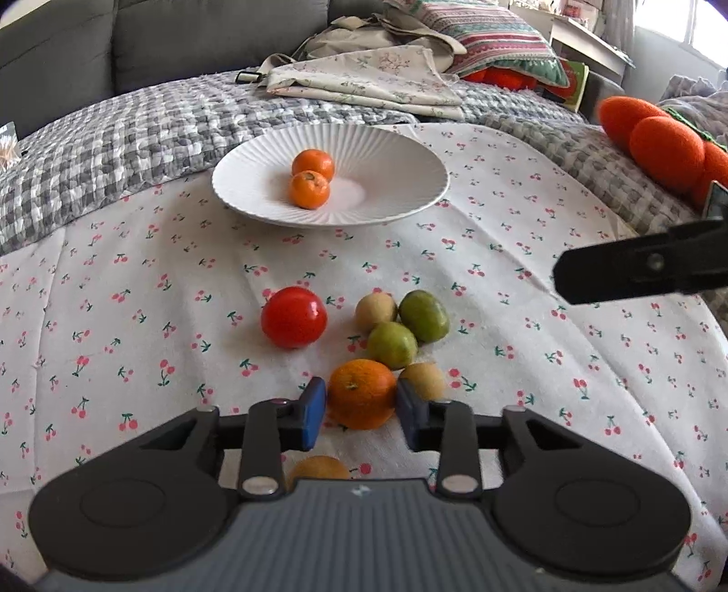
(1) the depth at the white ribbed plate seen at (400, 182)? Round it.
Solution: 31 centimetres
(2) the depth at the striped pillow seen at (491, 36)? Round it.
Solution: 51 centimetres
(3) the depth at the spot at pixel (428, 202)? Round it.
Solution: 25 centimetres
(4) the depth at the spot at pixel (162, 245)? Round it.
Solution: 26 centimetres
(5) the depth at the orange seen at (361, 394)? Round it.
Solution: 14 centimetres
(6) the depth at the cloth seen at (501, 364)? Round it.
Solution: 20 centimetres
